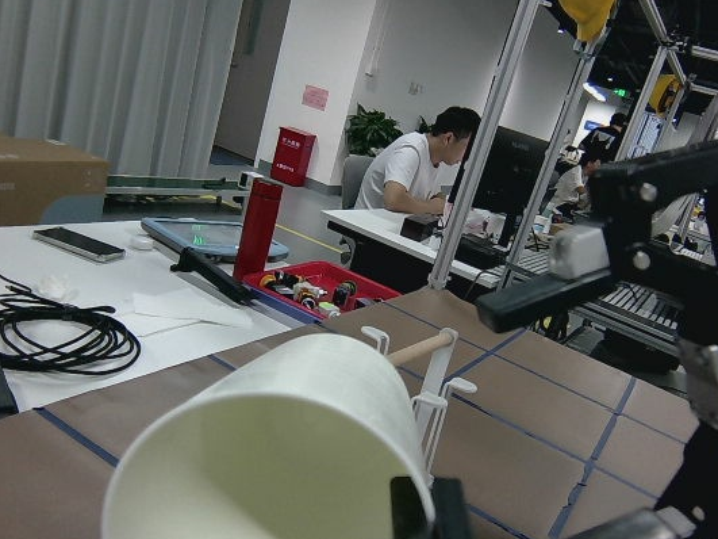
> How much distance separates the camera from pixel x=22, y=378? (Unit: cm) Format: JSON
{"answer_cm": 81.3}
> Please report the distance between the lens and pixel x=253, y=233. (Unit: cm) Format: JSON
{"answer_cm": 130.5}
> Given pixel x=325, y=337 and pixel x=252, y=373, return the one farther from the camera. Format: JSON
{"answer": "pixel x=325, y=337"}
